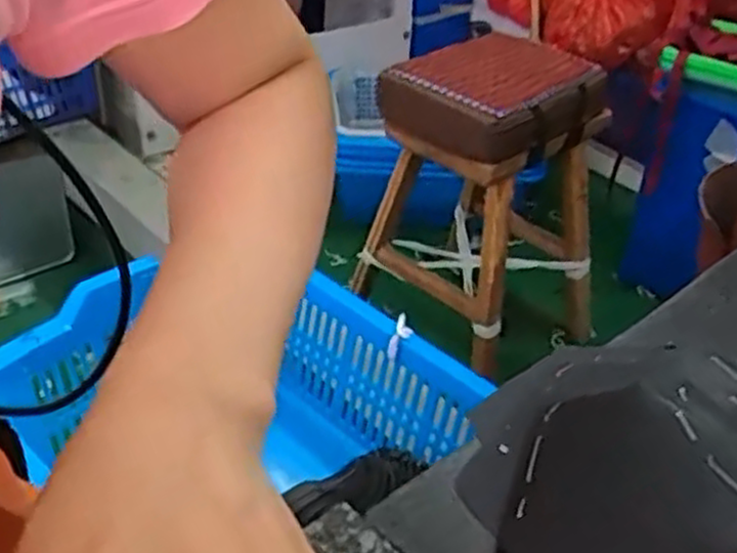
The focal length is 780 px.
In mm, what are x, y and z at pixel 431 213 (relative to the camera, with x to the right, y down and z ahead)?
(137, -136, 1690)

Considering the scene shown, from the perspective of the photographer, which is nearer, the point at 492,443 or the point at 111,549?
the point at 111,549

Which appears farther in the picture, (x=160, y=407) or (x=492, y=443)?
(x=492, y=443)

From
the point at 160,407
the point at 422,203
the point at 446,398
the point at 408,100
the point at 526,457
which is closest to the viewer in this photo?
the point at 160,407

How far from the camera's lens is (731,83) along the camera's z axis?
1.434 m

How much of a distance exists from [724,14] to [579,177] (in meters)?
0.686

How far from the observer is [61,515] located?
0.680 ft

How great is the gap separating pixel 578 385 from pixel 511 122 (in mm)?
903

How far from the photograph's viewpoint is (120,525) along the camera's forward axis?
199mm

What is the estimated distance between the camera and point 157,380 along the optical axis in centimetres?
25.2

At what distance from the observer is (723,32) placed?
5.255ft

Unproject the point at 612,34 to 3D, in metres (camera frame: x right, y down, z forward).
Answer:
(0.593, -0.588, 1.867)

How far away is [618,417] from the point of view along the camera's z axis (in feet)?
0.871

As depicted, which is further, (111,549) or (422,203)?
(422,203)

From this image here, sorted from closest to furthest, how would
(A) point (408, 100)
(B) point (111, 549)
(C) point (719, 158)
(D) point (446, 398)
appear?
1. (B) point (111, 549)
2. (D) point (446, 398)
3. (A) point (408, 100)
4. (C) point (719, 158)

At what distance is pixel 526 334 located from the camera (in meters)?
1.623

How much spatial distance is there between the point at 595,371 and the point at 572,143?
114.2 centimetres

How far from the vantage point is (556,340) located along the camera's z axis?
1573mm

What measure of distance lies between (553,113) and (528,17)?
85.7 cm

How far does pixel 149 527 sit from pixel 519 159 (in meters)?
1.043

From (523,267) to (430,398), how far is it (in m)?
0.739

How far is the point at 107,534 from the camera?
197 mm

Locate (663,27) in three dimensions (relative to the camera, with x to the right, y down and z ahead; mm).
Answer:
(707, -597, 1831)
